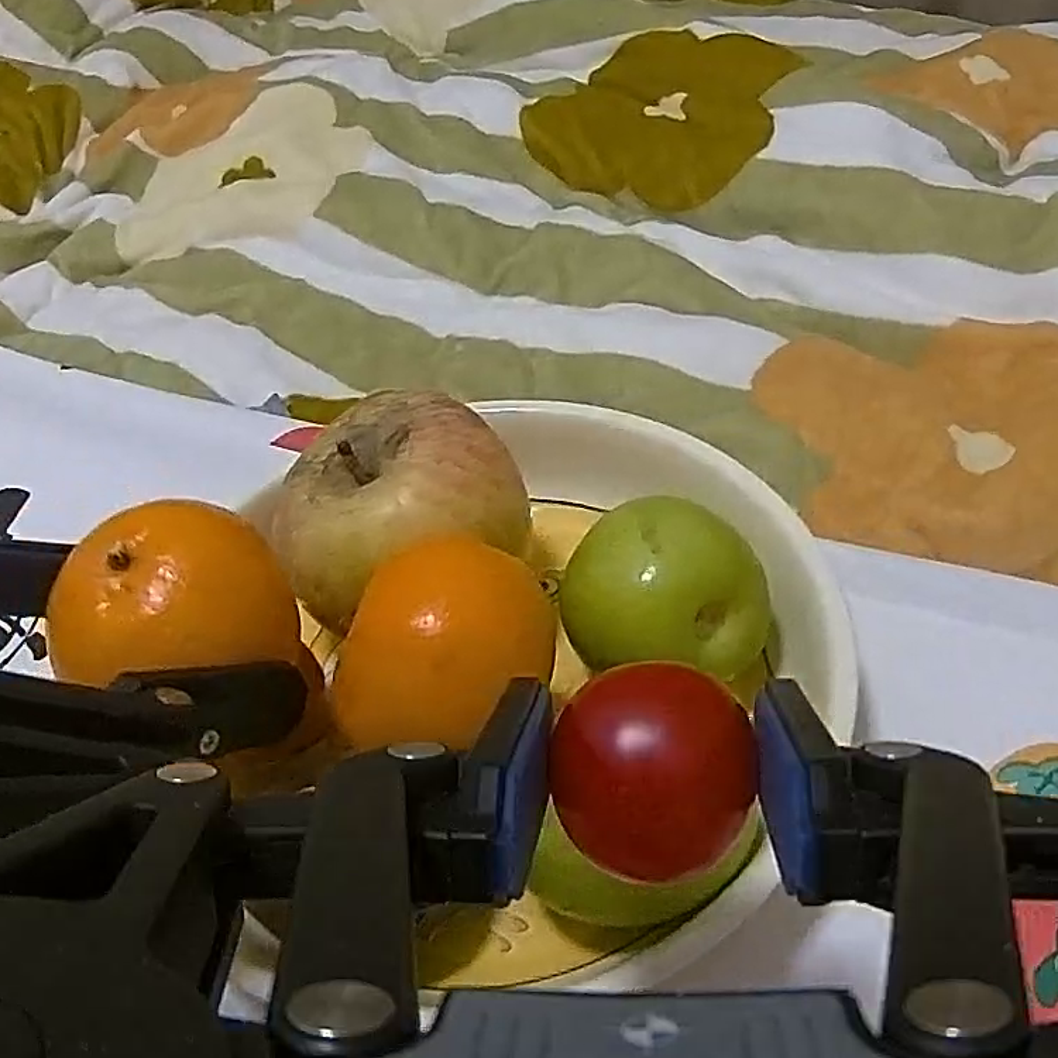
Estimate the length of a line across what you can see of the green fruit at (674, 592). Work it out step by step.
Actual span ≈ 5.5 cm
Edges: (564, 567), (774, 616)
Apparent span = √((774 − 564)² + (616 − 567)²) = 216 px
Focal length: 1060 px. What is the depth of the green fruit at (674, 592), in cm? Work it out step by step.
Distance from the camera = focal length × actual span / apparent span = 1060 × 5.5 / 216 = 27.0 cm
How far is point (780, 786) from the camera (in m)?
0.12
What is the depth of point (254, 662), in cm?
20.7
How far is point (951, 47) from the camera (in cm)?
101.7
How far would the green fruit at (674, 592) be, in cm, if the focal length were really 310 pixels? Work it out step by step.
Distance from the camera = focal length × actual span / apparent span = 310 × 5.5 / 216 = 7.9 cm
